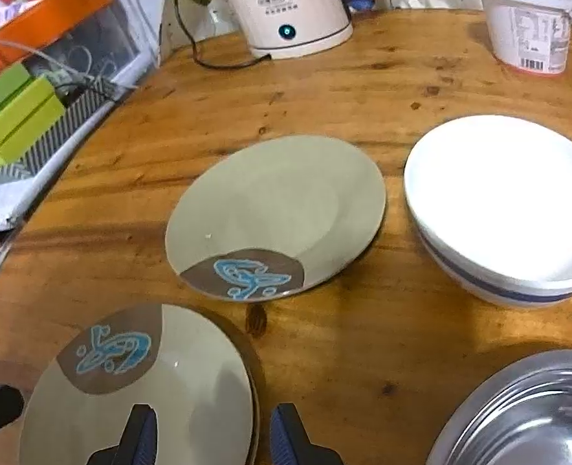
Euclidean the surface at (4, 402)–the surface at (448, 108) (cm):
38.1
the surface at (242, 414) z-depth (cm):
16.5
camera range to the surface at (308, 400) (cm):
18.3
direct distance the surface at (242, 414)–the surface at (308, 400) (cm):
3.6
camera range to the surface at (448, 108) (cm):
32.0
